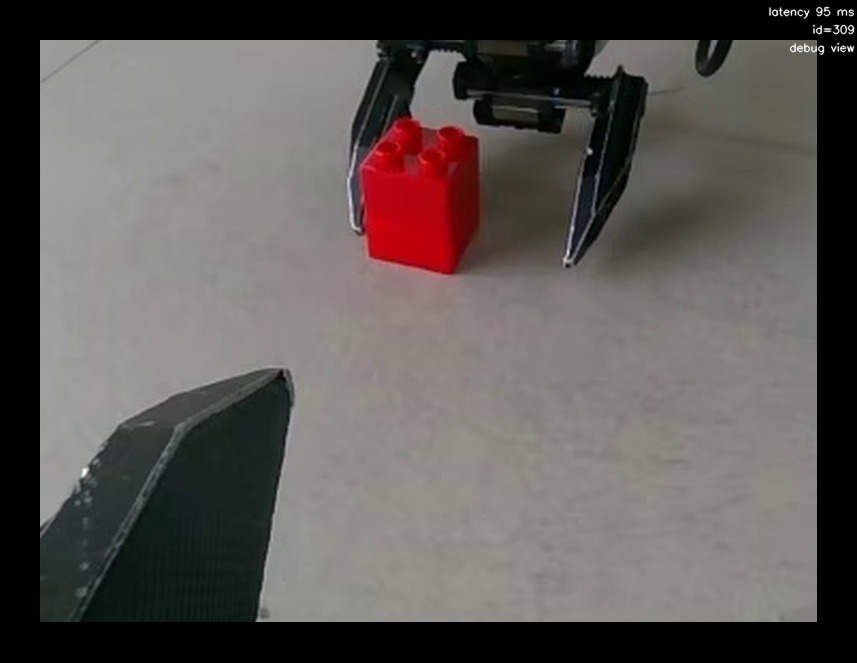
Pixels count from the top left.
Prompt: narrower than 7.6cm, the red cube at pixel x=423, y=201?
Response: Yes

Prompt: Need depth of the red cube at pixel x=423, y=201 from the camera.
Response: About 27.2cm from the camera.

